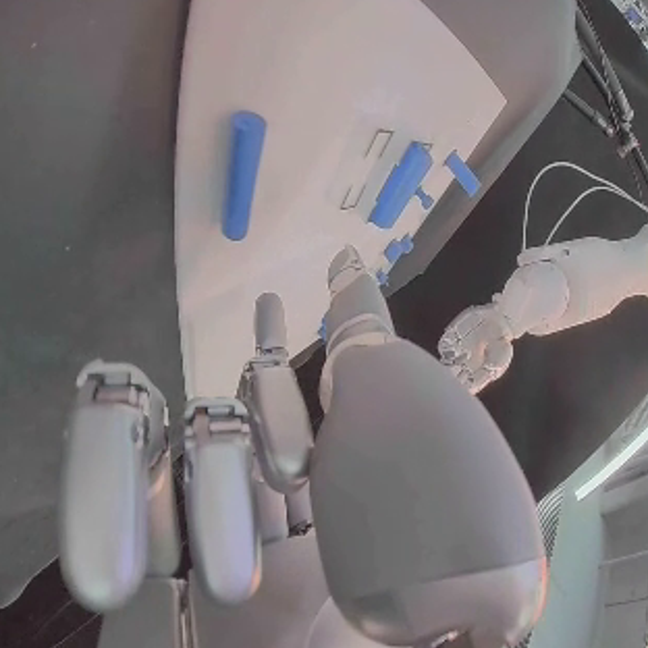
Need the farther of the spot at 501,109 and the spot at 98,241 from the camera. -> The spot at 501,109.
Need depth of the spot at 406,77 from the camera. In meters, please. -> 0.150 meters.
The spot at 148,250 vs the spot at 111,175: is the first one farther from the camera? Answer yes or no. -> Yes.
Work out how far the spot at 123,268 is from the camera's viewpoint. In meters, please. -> 0.114 meters.
